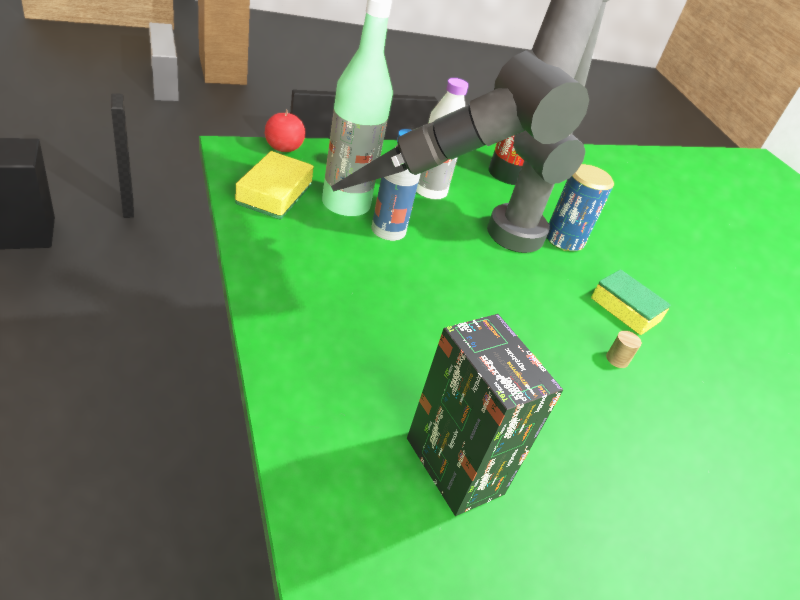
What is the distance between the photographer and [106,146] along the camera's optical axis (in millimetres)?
2461

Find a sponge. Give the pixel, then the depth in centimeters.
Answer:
(630, 301), 87.6 centimeters

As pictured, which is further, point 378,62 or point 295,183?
point 295,183

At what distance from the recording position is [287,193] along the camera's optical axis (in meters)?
0.907

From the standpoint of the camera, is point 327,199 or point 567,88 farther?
point 327,199

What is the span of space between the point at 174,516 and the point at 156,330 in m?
0.593

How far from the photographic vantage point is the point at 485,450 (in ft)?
1.788

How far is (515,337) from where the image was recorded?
572 millimetres

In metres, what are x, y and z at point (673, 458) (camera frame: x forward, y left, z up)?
(0.724, -0.312, -0.181)

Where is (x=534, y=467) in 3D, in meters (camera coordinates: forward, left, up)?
(0.677, -0.143, -0.179)

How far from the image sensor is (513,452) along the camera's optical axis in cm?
57.6

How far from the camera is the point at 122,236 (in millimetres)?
2092

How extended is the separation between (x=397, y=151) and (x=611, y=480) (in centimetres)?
43.1

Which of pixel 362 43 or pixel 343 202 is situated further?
pixel 343 202

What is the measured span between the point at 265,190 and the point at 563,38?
17.62 inches

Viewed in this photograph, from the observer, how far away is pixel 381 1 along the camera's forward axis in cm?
78.2

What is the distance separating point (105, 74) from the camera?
288.8 cm

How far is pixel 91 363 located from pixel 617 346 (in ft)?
4.642
